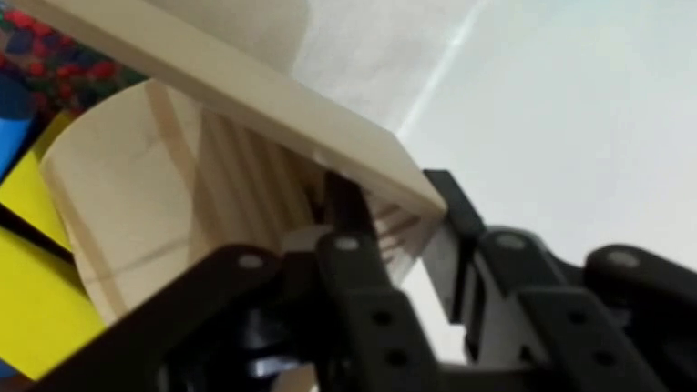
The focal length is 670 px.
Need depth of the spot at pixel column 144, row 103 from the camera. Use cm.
Approximately 17.3 centimetres

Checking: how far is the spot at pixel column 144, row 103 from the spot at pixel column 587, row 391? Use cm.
Approximately 12.9 centimetres

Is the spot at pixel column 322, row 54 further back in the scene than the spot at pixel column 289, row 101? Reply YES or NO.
YES

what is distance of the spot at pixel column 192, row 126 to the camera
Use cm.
Approximately 17.9 centimetres

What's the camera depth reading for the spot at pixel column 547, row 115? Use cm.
Approximately 22.4 centimetres

